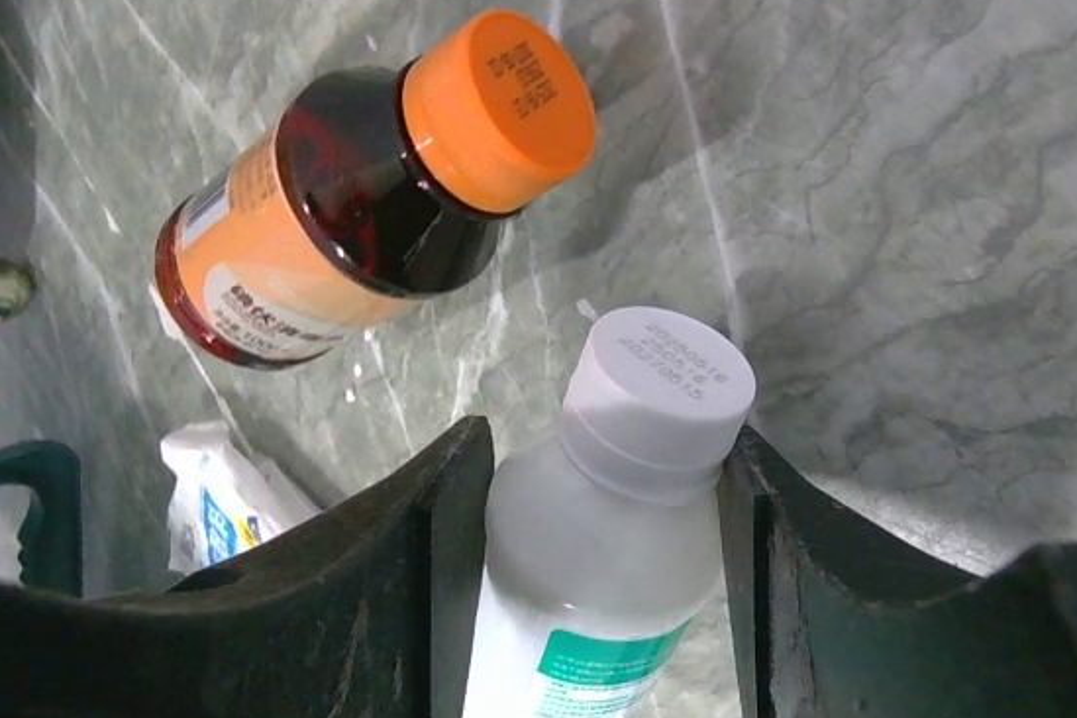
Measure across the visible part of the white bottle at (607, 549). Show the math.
Real size ~ 4.1 cm
Edges: (487, 527), (718, 571)
Size in pixels = sqrt((718 - 487)**2 + (571 - 527)**2) = 235 px
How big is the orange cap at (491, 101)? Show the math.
Real size ~ 2.6 cm
Edges: (450, 39), (549, 188)
Size in pixels = sqrt((549 - 450)**2 + (188 - 39)**2) = 179 px
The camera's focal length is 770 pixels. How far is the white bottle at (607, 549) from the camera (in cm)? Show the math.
Depth = focal length * real size / size in pixels = 770 * 4.1 / 235 = 13.4 cm
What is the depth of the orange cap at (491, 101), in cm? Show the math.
Depth = focal length * real size / size in pixels = 770 * 2.6 / 179 = 11.2 cm
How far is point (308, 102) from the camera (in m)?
0.129
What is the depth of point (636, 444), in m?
0.118
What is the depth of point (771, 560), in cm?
9.2
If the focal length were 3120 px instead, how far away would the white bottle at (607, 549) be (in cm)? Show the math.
Depth = focal length * real size / size in pixels = 3120 * 4.1 / 235 = 54.4 cm
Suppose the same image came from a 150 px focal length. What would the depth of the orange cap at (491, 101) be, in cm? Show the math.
Depth = focal length * real size / size in pixels = 150 * 2.6 / 179 = 2.2 cm
